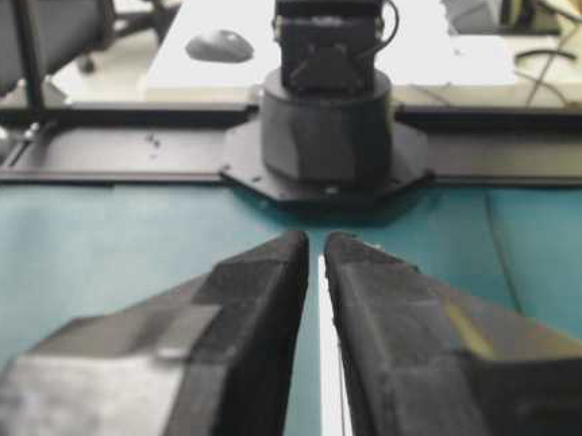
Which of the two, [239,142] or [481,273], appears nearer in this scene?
[481,273]

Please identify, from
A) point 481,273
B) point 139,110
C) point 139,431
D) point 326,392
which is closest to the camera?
point 139,431

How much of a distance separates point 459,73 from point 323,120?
1.376ft

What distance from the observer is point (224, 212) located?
762mm

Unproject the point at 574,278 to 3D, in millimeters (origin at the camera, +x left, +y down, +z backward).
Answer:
(-215, 46, -657)

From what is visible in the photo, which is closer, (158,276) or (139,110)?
(158,276)

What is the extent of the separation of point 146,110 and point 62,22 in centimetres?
124.7

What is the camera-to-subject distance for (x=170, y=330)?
9.0 centimetres

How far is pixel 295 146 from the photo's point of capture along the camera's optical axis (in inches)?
27.90

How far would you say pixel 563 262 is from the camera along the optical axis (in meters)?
0.68

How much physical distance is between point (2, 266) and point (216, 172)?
0.21 meters

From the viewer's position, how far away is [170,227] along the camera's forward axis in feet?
2.43

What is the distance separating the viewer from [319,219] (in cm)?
73.8

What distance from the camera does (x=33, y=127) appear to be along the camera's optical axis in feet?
3.00

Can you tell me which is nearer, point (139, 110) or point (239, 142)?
point (239, 142)

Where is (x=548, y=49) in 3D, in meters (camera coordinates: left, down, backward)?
(-0.331, -0.217, -1.115)

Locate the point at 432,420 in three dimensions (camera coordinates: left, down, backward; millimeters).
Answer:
(-12, 17, -74)

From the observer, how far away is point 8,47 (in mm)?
1870

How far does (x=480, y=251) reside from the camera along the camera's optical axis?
27.27 inches

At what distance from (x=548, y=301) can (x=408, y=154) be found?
210 millimetres

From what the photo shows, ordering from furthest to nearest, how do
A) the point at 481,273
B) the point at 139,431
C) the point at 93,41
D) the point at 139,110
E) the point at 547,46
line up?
the point at 93,41 → the point at 547,46 → the point at 139,110 → the point at 481,273 → the point at 139,431

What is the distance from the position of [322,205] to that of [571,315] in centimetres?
21.9

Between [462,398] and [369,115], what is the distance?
62.6 cm
